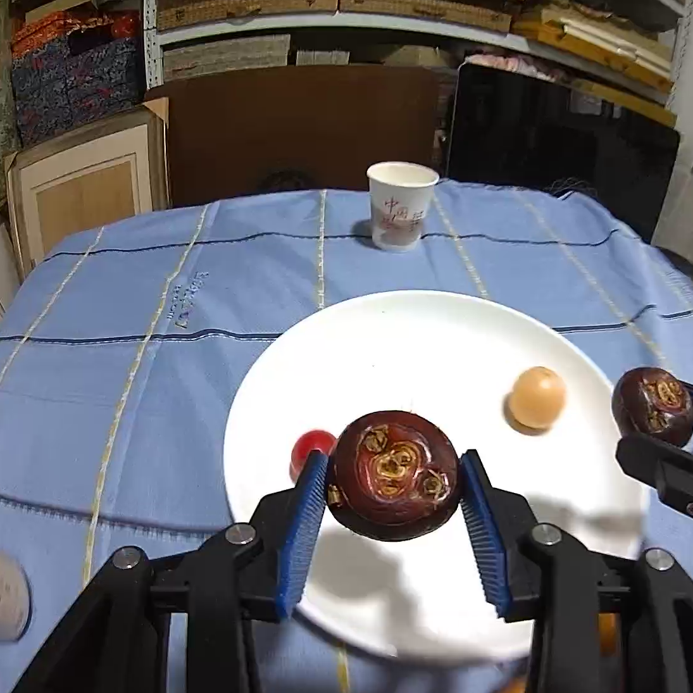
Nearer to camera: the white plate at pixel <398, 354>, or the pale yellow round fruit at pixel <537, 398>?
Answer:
the pale yellow round fruit
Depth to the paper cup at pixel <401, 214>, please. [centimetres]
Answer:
37.1 centimetres
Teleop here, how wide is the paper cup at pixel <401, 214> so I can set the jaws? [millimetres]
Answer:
61 millimetres
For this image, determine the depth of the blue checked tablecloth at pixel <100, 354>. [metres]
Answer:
0.268 metres
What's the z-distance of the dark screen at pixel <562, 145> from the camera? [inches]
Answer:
41.6 inches
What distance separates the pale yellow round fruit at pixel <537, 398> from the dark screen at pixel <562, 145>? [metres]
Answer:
1.213 metres
